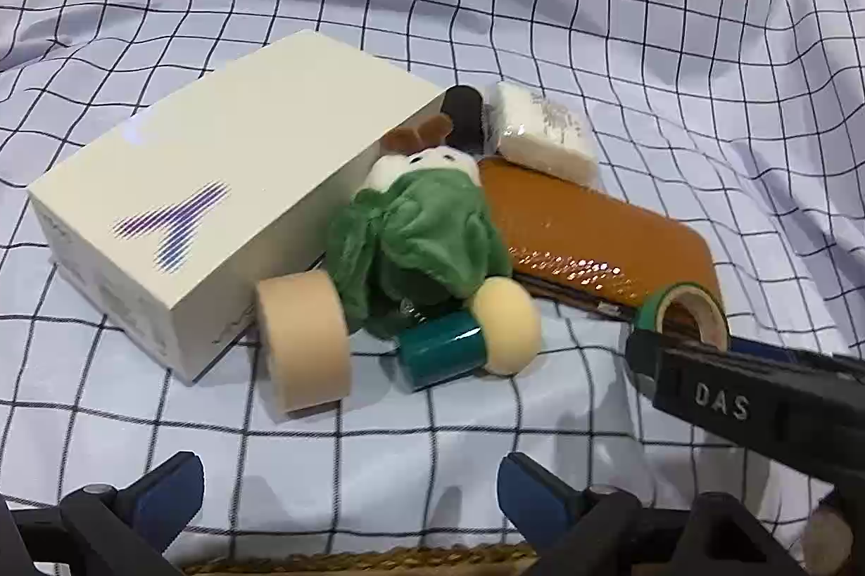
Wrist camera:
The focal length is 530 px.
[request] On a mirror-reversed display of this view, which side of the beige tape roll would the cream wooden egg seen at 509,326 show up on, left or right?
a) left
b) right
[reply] a
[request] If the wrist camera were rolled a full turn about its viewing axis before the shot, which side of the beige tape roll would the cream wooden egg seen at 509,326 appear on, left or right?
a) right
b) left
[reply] a
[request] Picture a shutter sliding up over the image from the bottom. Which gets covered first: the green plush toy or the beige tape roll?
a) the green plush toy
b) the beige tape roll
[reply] b
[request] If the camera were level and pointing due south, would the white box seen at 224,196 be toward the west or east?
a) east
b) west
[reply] a
